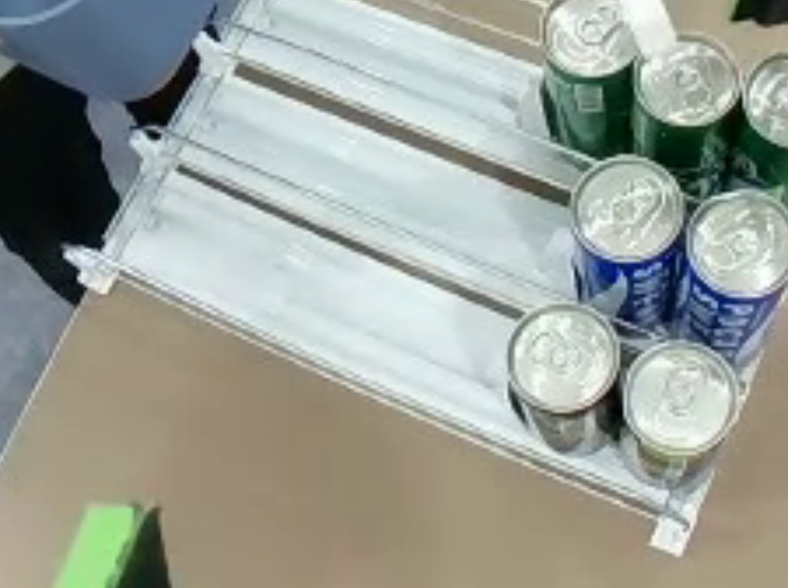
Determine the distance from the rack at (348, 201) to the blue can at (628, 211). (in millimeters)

217 millimeters.

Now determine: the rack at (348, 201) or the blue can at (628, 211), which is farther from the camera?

The rack.

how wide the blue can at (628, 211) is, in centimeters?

4.7 centimeters.

